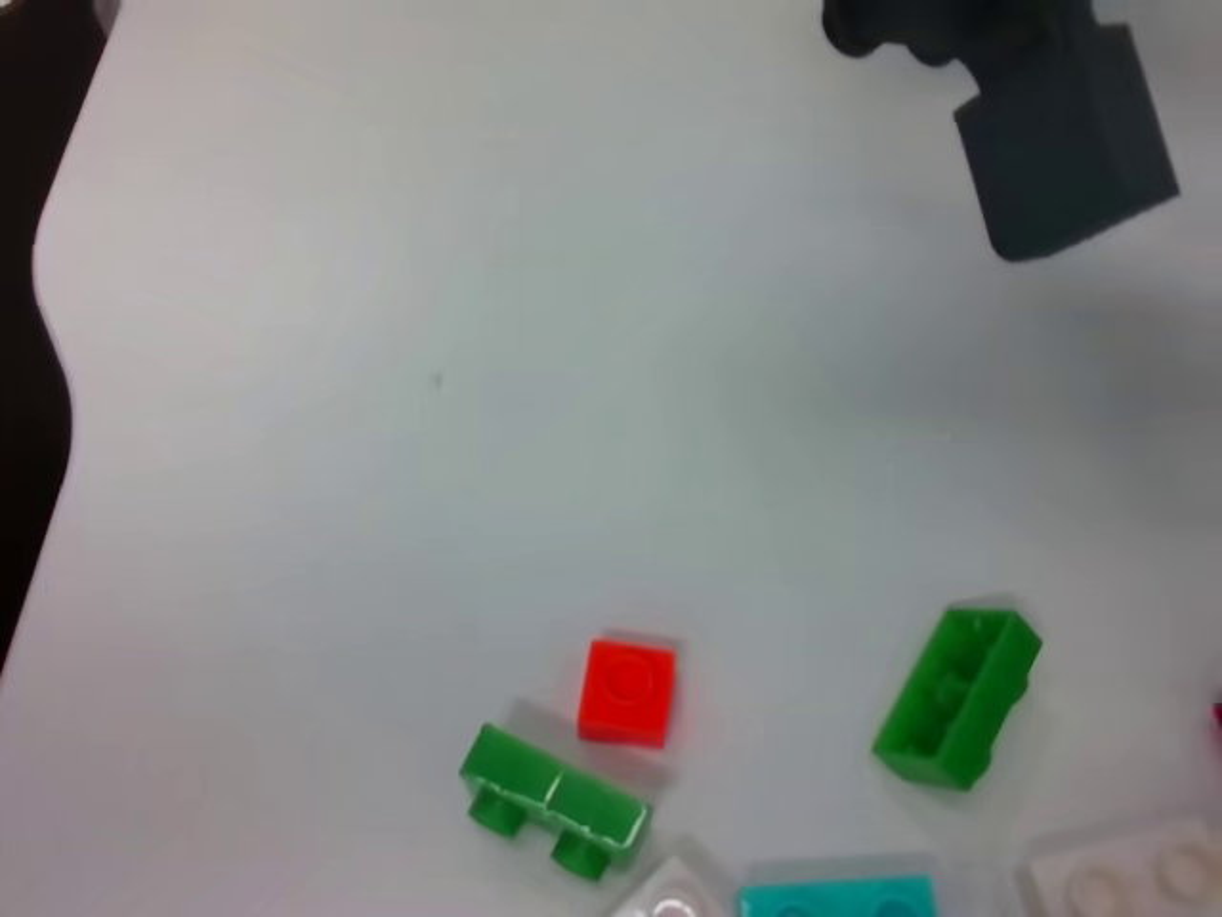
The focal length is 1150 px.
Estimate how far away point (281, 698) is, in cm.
21.0
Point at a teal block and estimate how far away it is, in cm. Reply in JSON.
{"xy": [884, 889], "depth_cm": 18.9}
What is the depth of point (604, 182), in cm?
26.5
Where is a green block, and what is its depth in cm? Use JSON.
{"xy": [936, 740], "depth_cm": 19.8}
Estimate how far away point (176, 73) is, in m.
0.279
